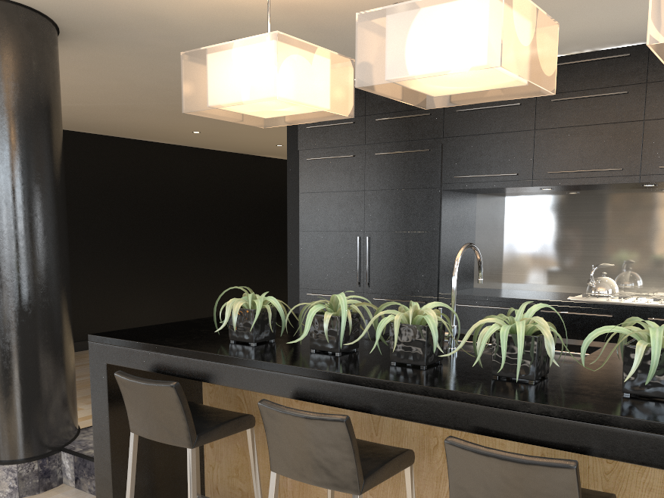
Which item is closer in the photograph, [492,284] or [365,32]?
[365,32]

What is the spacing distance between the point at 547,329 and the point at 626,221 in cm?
365

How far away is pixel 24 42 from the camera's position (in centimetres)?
376

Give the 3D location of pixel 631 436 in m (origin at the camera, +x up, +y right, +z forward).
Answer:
(-0.47, 0.76, 1.67)

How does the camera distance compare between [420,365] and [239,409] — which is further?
[239,409]

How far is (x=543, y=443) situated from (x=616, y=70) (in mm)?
3556

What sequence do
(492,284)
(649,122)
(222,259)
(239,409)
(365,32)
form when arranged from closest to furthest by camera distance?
(365,32) → (239,409) → (649,122) → (492,284) → (222,259)

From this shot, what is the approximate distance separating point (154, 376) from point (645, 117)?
352 centimetres

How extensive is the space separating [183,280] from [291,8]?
6.53 metres

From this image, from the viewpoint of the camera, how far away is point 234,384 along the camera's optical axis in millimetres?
2460

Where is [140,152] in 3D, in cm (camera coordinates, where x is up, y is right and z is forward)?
(129, -259, 918)

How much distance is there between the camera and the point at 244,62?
9.14 feet

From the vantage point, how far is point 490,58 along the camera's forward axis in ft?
7.19

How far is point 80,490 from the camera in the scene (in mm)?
3807

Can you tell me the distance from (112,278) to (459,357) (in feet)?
23.5

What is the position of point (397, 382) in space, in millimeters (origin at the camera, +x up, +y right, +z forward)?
(-416, 206, 2055)

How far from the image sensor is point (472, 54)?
2227 mm

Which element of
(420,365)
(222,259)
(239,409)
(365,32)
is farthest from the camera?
(222,259)

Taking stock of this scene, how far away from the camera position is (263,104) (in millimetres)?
2975

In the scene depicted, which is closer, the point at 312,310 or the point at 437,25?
the point at 437,25

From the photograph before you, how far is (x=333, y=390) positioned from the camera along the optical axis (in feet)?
7.22

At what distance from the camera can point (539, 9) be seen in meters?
2.43

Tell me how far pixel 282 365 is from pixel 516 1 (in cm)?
141
